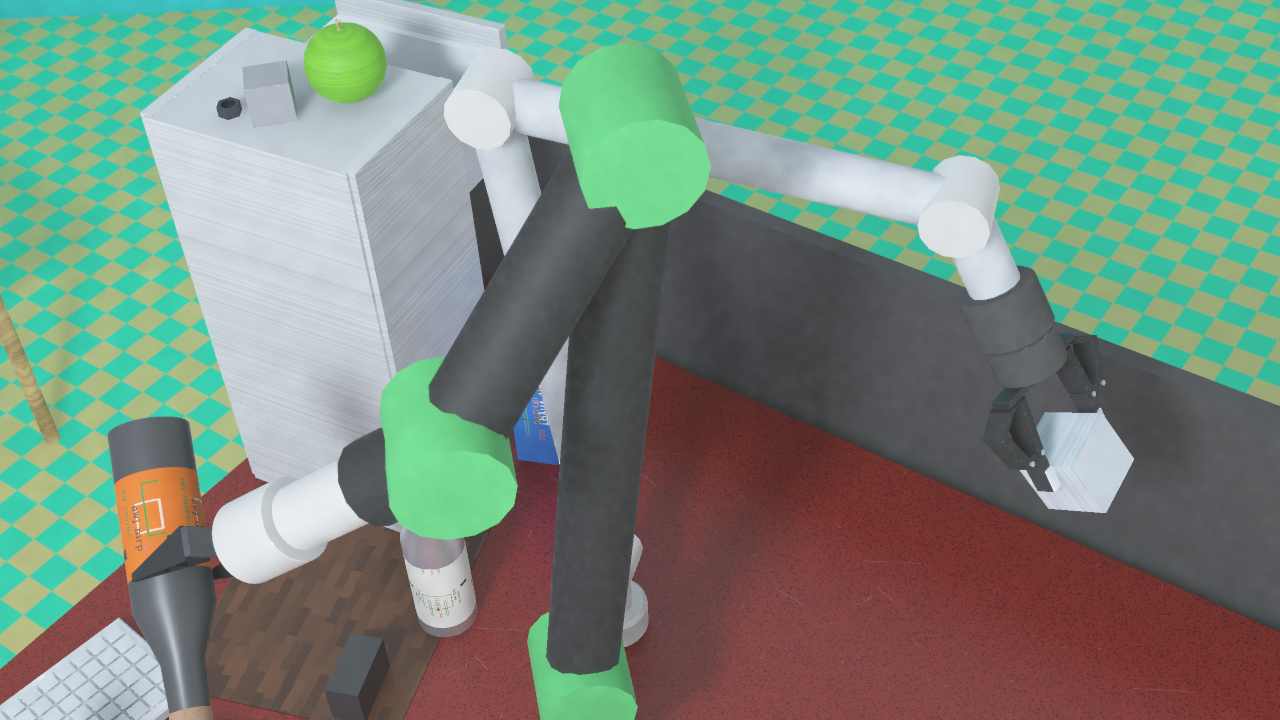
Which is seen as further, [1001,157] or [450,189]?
[1001,157]

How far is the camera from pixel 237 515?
43.54 inches

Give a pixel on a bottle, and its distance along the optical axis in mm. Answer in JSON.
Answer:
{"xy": [440, 583], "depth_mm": 1548}

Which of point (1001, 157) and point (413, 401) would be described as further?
point (1001, 157)

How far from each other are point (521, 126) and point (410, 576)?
0.54m

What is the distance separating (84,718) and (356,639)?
0.27 meters

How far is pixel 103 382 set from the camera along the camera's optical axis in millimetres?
3065

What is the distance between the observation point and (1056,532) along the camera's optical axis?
66.40 inches

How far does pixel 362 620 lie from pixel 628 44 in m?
0.82

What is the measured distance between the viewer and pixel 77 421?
9.812 feet

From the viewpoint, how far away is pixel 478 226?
6.468ft

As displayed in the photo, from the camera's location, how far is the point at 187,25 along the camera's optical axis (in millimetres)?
4009

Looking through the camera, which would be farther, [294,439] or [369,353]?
[294,439]

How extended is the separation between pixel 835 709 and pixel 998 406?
42.2 centimetres

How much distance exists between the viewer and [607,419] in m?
1.12

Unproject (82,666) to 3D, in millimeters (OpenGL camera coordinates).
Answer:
(-545, -299, -1582)

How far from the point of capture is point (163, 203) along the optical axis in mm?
3472

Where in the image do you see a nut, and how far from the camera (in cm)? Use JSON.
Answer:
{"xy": [229, 108], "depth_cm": 143.9}

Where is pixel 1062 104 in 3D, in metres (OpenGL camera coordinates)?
(0.932, 0.564, -3.573)
